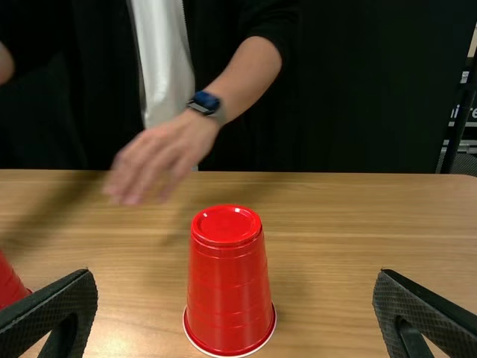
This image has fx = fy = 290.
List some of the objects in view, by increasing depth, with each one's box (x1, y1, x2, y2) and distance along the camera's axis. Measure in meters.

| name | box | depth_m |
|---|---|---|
| red plastic cup | [183, 205, 277, 357] | 0.247 |
| smartwatch | [187, 91, 227, 127] | 0.413 |

